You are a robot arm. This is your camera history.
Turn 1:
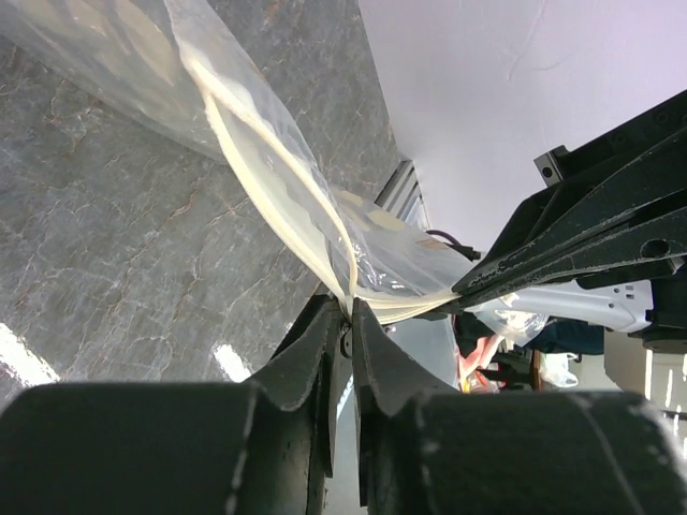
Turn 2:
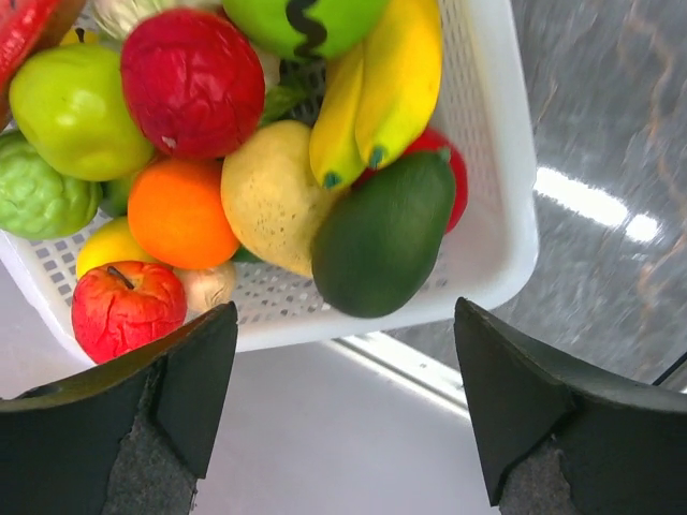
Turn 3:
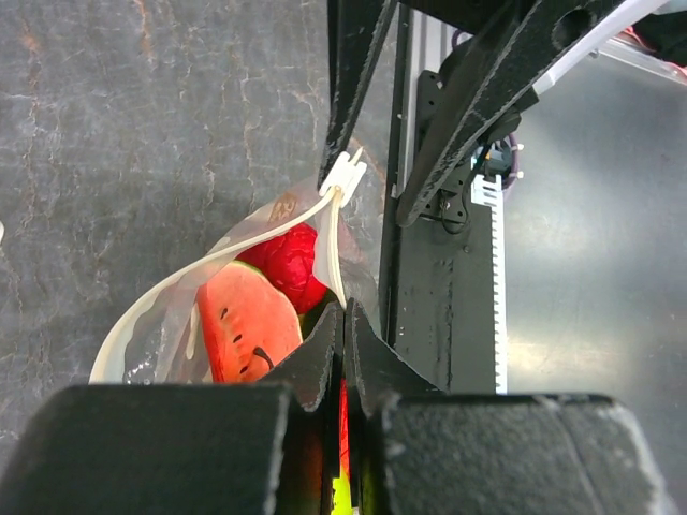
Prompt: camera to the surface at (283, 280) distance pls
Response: 233 millimetres

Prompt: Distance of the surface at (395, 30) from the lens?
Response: 543 millimetres

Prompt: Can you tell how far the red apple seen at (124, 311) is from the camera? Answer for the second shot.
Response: 238 millimetres

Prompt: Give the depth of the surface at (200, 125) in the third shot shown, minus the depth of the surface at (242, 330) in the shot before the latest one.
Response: 143 millimetres

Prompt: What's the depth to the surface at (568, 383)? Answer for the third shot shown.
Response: 459 millimetres

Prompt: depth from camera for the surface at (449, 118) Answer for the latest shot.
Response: 137 millimetres

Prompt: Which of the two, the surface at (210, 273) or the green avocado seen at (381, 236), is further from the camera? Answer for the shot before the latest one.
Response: the surface at (210, 273)

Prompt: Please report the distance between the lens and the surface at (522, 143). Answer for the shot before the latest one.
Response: 189 millimetres

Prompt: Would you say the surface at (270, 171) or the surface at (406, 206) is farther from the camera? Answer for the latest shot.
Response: the surface at (270, 171)

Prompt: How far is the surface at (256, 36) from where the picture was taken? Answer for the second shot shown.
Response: 186 millimetres

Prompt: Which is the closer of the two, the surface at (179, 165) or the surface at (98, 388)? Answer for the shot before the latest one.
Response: the surface at (98, 388)

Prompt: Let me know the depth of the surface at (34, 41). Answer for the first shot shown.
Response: 234 millimetres

